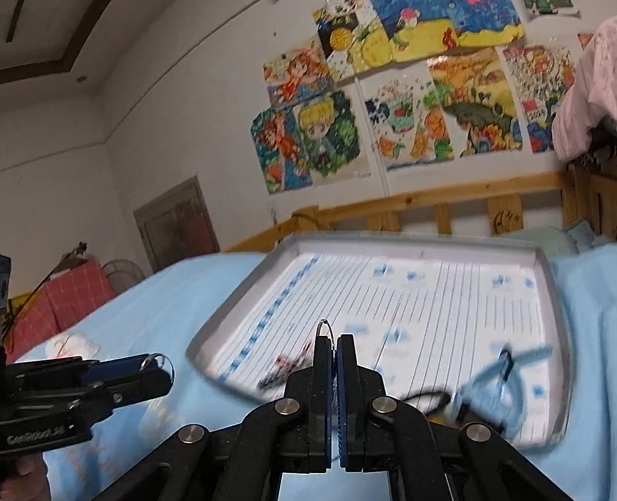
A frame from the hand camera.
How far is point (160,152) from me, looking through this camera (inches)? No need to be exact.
67 in
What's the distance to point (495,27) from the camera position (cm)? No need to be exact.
66 cm
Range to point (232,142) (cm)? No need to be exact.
138 cm
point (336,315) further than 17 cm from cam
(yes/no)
Yes
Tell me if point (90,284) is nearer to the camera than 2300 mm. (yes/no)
Yes
